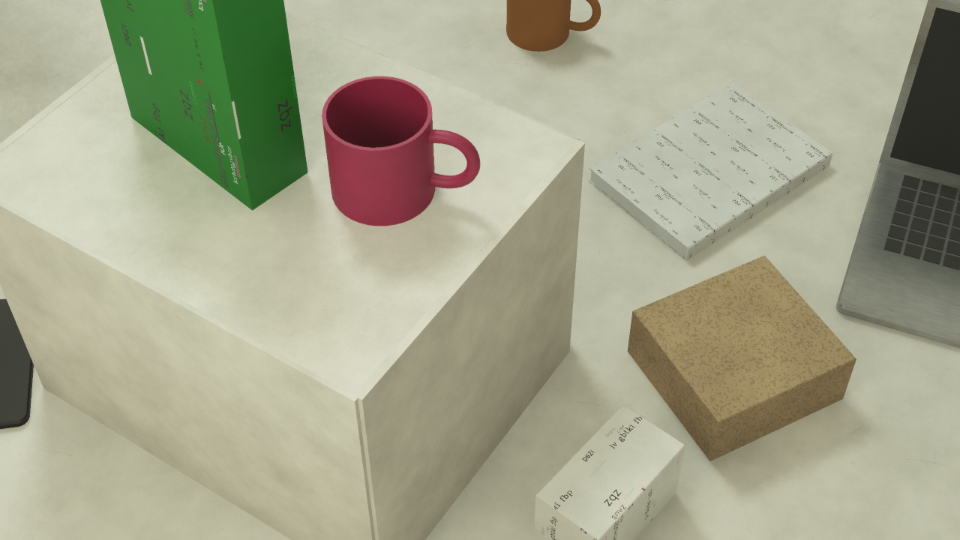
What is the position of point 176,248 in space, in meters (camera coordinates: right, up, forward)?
(-0.222, 0.016, 0.991)

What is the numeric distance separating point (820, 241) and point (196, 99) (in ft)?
2.20

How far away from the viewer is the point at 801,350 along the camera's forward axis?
1.19 m

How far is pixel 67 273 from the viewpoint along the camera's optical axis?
1.03 m

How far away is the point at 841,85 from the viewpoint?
150.9 centimetres

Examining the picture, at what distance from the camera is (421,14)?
159.5cm

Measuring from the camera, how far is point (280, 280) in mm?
971

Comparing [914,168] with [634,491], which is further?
[914,168]

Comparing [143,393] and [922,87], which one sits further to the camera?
[922,87]

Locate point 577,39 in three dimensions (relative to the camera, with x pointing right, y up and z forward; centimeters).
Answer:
(11.2, 26.7, 156.4)

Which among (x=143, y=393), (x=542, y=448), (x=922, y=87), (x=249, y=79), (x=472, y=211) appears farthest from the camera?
(x=922, y=87)

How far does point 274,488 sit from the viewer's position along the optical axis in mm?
1081

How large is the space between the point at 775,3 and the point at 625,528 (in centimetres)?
77.1

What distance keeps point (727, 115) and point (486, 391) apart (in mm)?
503

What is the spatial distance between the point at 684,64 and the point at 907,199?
304mm

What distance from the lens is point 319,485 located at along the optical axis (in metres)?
1.02

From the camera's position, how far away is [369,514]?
1.01 meters
